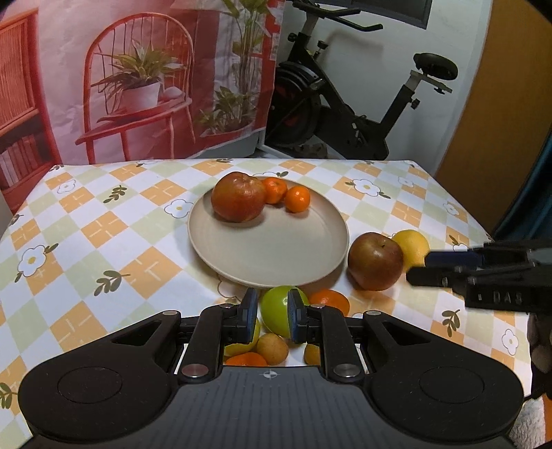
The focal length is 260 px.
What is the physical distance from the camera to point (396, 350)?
0.07 meters

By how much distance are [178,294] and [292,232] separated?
0.539ft

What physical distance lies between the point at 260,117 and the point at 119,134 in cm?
77.5

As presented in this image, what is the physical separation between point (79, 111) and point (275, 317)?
2.497 feet

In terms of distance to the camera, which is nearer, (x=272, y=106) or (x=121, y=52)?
(x=121, y=52)

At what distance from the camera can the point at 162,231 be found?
0.32 metres

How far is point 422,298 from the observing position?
0.28 m

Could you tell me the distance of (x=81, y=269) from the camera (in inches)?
9.97

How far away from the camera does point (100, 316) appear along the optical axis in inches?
8.62

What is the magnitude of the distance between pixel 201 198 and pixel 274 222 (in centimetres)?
10.2

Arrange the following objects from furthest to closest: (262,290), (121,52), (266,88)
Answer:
(266,88), (121,52), (262,290)

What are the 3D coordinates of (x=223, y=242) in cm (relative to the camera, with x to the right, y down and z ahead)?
(-5.7, 1.0, 31.1)

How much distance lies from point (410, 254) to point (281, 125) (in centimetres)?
127.8

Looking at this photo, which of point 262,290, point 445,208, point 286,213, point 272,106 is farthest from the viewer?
point 272,106

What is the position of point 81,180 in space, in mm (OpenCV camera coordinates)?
(-351, -99, 379)

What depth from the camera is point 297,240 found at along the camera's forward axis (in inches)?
13.04

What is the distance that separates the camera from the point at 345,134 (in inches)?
48.62

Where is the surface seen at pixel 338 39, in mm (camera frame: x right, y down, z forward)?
(397, -1129, 1150)

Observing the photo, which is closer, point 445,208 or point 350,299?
point 350,299

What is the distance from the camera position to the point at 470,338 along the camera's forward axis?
0.24 metres

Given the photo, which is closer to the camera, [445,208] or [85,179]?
[85,179]

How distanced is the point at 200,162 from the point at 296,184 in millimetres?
194

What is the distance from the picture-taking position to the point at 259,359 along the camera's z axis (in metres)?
0.19
